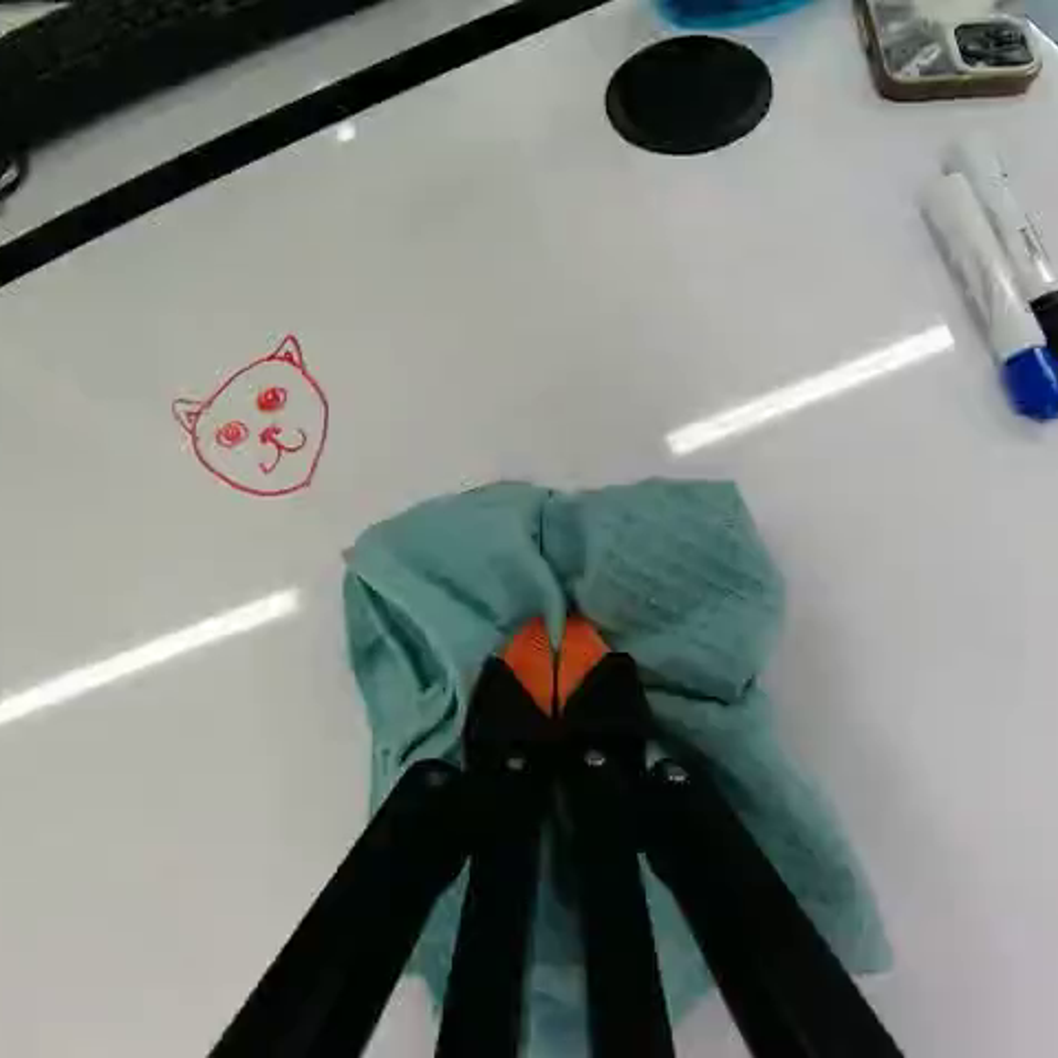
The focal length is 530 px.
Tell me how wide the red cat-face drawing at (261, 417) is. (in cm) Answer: 7.2 cm.
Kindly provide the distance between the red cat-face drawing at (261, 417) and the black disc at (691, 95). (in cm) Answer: 29.4 cm.
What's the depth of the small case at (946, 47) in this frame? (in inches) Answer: 10.3 in.
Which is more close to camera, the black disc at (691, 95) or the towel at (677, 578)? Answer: The towel.
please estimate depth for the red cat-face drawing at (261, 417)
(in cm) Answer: 27.4 cm.
